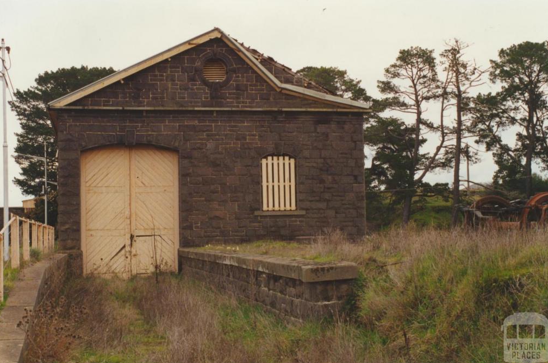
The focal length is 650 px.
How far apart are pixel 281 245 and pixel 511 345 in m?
9.09

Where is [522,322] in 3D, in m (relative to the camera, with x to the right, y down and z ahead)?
(2.23, 1.26, 5.84)

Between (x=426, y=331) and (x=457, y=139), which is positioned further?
(x=457, y=139)

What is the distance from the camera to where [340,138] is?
59.0ft

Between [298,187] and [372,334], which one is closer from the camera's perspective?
[372,334]

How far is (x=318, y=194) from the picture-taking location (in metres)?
17.8

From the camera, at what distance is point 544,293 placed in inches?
235

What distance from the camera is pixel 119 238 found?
17.3 meters

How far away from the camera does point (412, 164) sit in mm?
38955

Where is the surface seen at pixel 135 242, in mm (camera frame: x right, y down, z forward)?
(-3696, 1641, 17427)

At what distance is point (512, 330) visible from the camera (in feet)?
19.1

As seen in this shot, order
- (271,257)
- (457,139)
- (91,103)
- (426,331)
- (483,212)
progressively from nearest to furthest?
(426,331) → (271,257) → (91,103) → (483,212) → (457,139)

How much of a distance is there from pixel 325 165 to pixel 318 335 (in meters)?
10.6

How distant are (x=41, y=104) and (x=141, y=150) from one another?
36.0 metres

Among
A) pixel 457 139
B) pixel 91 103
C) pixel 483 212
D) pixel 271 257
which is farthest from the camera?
pixel 457 139

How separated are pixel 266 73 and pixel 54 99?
34103 millimetres

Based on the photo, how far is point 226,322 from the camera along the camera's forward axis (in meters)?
9.44

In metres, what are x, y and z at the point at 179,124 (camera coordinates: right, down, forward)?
(-2.51, -1.52, 17.33)

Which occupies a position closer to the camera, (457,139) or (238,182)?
(238,182)

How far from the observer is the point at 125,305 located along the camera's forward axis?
1207 cm

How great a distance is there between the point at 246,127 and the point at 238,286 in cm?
717

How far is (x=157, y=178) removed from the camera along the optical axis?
1755cm

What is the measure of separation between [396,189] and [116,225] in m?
23.4
